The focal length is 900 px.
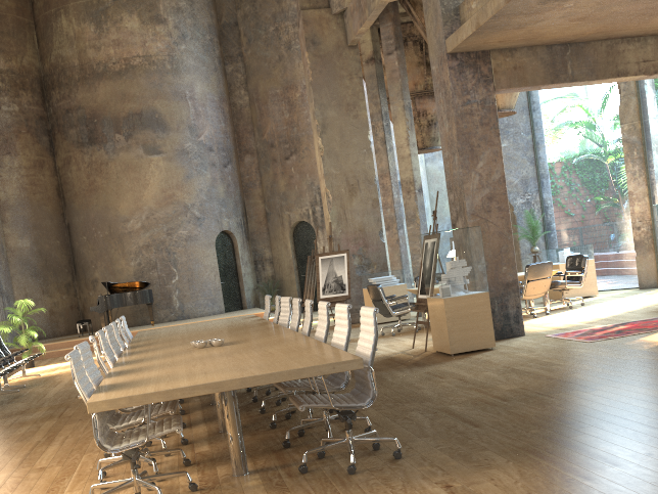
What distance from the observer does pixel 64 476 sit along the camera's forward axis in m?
6.95

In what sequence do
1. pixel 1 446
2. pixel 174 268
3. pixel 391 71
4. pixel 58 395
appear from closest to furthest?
pixel 1 446, pixel 58 395, pixel 391 71, pixel 174 268

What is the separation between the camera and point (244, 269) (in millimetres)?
25975

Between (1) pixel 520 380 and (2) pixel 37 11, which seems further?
(2) pixel 37 11

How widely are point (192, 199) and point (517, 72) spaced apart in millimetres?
14204

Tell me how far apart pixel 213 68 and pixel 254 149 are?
2.60m

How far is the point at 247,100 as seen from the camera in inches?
1064

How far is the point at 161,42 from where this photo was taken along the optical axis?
24.8 m

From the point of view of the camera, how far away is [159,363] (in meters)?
6.95

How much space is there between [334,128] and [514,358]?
9807 millimetres

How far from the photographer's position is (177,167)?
24.7m

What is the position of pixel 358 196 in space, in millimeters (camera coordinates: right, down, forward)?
(615, -1030, 18837)

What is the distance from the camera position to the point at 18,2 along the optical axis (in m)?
25.4

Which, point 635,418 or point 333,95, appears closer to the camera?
point 635,418

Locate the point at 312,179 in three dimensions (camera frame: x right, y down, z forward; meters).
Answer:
(-0.46, -1.88, 25.58)

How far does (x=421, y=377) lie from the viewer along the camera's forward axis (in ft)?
31.1

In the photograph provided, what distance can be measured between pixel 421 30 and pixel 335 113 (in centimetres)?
268

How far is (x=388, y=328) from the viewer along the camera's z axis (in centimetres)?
1630

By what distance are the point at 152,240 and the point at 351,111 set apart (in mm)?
8055

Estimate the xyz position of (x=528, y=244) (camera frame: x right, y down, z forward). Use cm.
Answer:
(424, -4, 1889)

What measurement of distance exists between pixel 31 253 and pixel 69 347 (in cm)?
380

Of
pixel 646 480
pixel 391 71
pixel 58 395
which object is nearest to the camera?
pixel 646 480

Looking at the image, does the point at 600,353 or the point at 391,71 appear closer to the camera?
the point at 600,353
